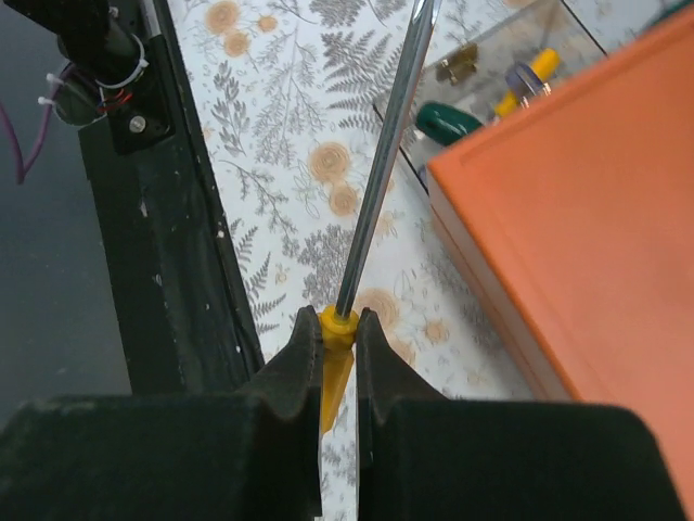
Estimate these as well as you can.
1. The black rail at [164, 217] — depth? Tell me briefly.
That's 43.1 cm.
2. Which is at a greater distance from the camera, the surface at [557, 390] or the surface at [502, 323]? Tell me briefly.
I'd go with the surface at [502, 323].
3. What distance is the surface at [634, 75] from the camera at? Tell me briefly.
Close to 21.3 cm.
